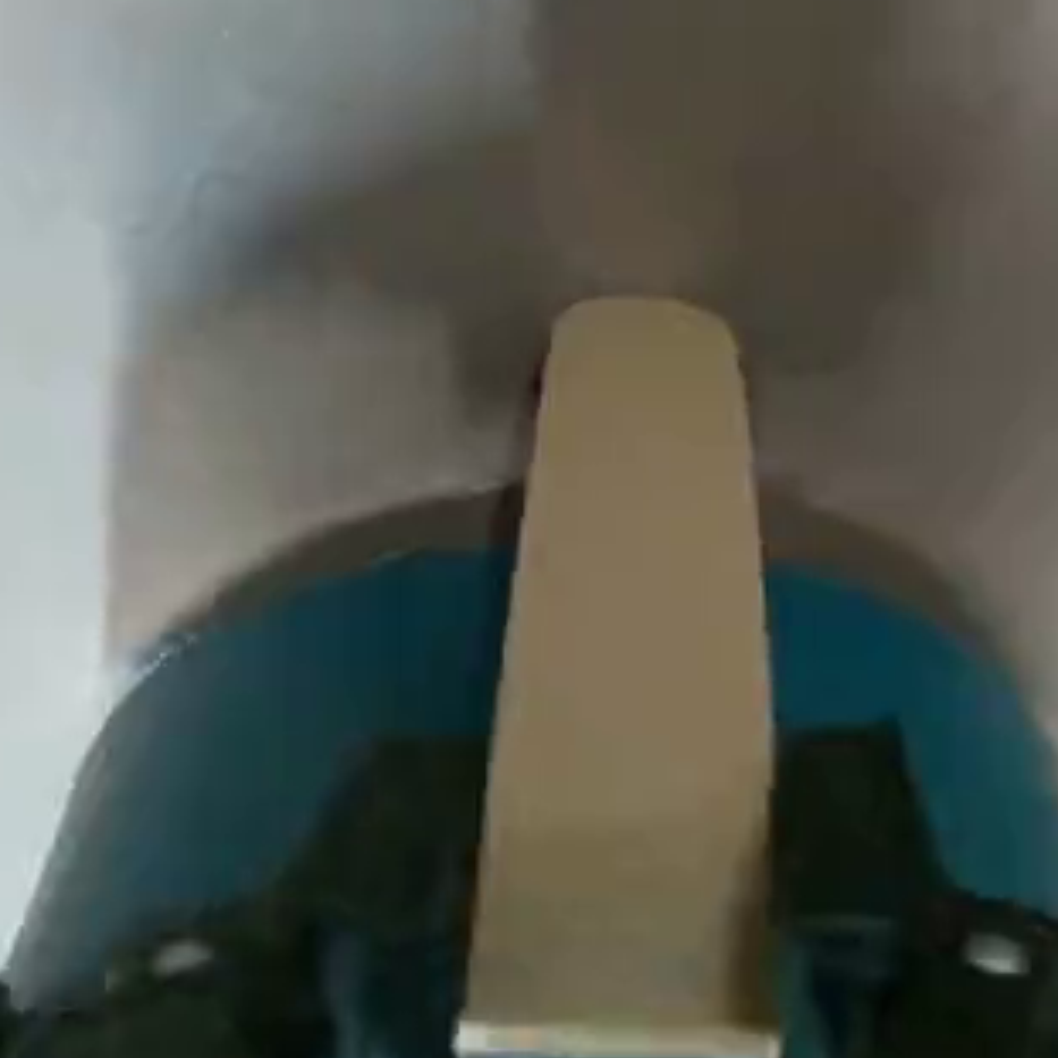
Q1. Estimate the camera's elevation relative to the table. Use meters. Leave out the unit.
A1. 0.178

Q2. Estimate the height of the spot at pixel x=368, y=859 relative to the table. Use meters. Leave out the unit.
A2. 0.116

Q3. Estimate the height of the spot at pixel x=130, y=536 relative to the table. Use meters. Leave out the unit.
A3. 0.000

